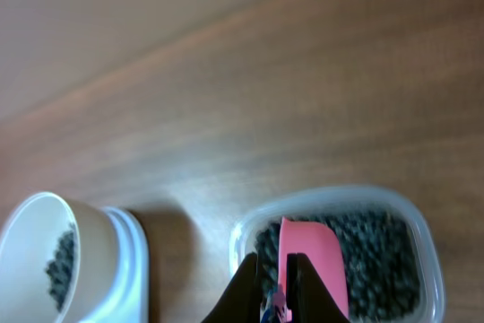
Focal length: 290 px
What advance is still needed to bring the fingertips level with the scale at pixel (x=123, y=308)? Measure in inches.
About 7.0 in along the axis.
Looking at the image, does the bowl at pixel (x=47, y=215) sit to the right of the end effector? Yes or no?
no
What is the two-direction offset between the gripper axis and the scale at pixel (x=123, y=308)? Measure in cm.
Go 19.4 cm to the left and 24.4 cm down.
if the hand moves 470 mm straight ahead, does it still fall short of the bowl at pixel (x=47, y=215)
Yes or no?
no
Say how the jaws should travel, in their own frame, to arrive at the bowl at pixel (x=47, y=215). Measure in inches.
The hand-frame displacement from the fingertips to the bowl at pixel (x=47, y=215) is 12.2 in to the left, 6.1 in down and 9.6 in forward.
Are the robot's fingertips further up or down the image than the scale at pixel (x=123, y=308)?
The robot's fingertips are further up in the image.
